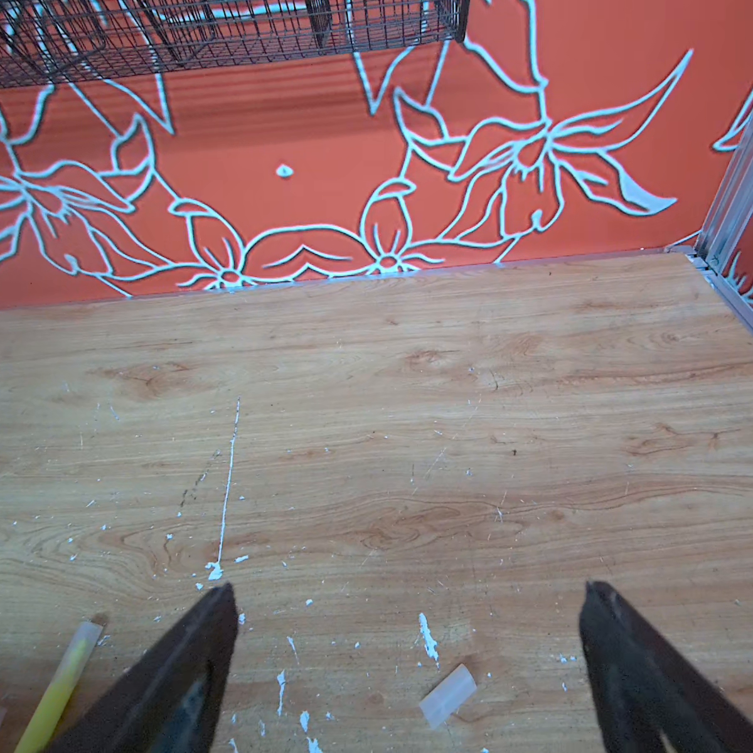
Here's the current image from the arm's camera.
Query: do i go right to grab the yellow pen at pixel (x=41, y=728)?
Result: Nope.
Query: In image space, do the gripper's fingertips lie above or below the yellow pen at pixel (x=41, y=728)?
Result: Above.
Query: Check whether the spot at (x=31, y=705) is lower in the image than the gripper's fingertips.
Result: Yep.
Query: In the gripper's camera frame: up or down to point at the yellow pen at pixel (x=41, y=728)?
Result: down
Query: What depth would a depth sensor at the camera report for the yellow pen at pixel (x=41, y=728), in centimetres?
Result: 27.6
